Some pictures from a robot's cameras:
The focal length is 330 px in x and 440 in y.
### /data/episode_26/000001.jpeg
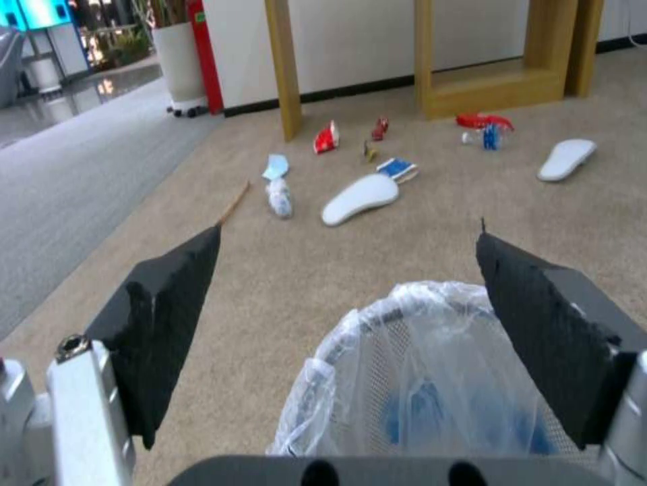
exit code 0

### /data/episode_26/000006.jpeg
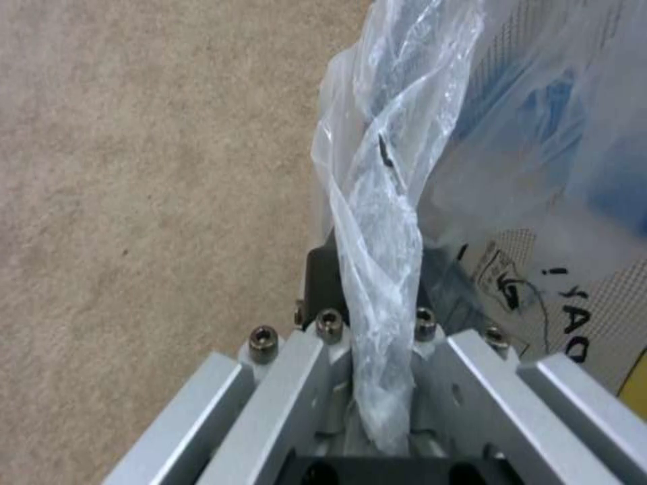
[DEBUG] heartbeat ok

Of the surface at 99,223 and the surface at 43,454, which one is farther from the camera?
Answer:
The surface at 99,223
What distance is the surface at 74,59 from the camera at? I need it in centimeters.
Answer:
49 centimeters
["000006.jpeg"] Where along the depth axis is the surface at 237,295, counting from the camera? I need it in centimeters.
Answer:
36 centimeters
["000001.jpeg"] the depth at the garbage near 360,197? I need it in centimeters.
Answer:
96 centimeters
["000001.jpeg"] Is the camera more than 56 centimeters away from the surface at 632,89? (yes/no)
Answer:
Yes
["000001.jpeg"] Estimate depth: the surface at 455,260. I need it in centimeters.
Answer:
74 centimeters
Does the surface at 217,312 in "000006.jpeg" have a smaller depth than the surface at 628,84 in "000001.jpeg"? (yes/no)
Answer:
Yes
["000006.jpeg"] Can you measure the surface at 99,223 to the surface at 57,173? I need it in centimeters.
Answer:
10 centimeters
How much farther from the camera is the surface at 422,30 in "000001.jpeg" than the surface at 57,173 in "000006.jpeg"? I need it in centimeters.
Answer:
99 centimeters
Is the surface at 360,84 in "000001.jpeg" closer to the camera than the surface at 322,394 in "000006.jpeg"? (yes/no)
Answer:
No
